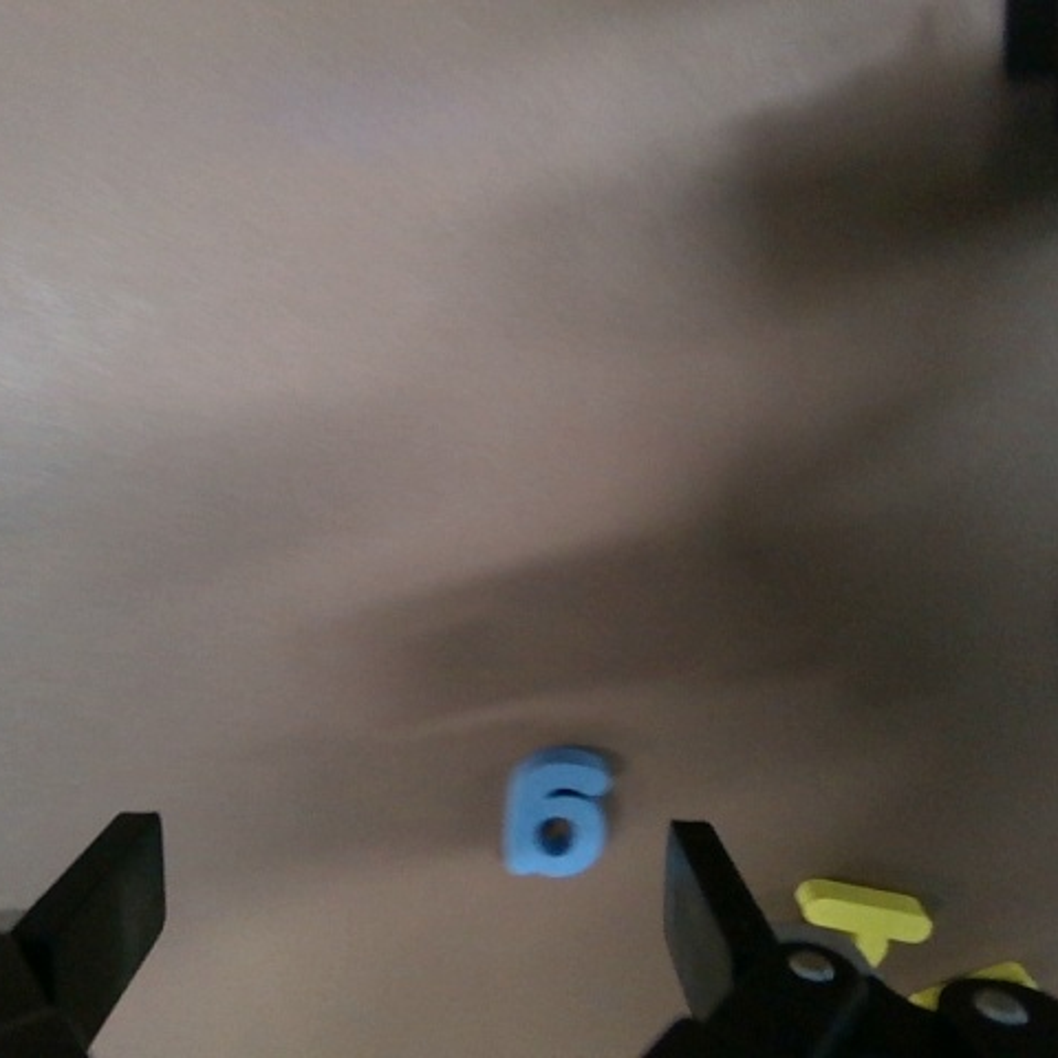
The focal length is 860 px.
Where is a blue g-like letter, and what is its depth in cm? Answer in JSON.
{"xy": [556, 810], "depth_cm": 21.0}
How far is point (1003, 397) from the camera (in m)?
0.188
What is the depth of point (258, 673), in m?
0.206
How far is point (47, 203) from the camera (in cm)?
17.6
